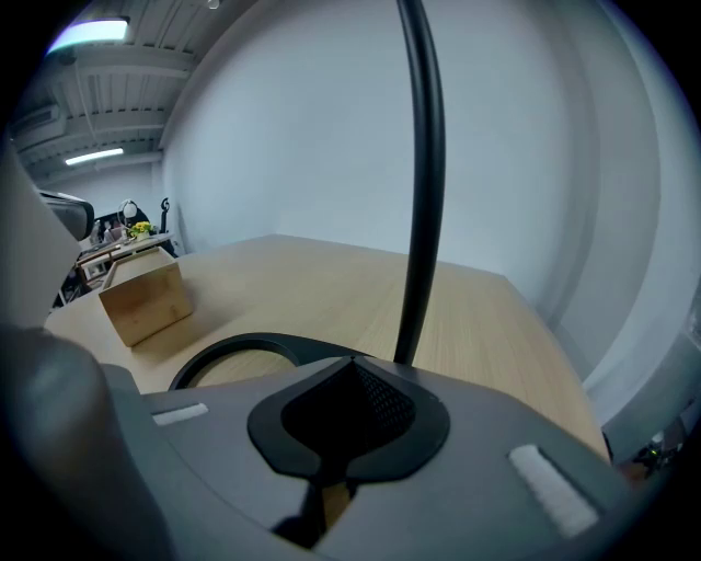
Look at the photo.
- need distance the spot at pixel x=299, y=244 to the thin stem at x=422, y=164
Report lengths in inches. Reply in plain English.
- As the crow flies, the spot at pixel x=299, y=244 to the thin stem at x=422, y=164 is 23.6 inches.
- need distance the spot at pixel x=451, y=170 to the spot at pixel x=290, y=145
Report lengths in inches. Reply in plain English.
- As the crow flies, the spot at pixel x=451, y=170 to the spot at pixel x=290, y=145 is 25.7 inches.
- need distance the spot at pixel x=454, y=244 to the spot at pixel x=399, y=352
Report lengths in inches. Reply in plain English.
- As the crow flies, the spot at pixel x=454, y=244 to the spot at pixel x=399, y=352 is 19.4 inches.
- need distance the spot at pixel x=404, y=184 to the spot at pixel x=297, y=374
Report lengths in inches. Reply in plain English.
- As the crow flies, the spot at pixel x=404, y=184 to the spot at pixel x=297, y=374 is 21.9 inches.
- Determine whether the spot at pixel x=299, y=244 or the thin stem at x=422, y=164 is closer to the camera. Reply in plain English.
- Of the thin stem at x=422, y=164 and the spot at pixel x=299, y=244, the one nearer the lens is the thin stem at x=422, y=164.
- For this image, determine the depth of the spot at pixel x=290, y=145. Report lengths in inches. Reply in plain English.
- Relative to the camera, the spot at pixel x=290, y=145 sits at a depth of 23.2 inches.
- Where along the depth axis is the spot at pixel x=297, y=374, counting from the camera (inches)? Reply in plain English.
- Seen from the camera, the spot at pixel x=297, y=374 lies at a depth of 3.2 inches.
